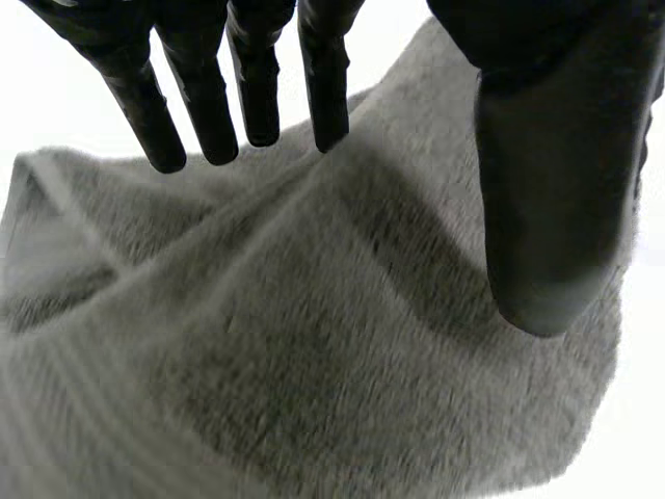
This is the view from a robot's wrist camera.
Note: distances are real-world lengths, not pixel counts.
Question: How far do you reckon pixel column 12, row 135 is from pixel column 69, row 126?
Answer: 4.8 centimetres

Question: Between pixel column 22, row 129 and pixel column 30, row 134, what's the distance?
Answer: 1.2 centimetres

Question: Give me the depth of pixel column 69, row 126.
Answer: 36.1 centimetres

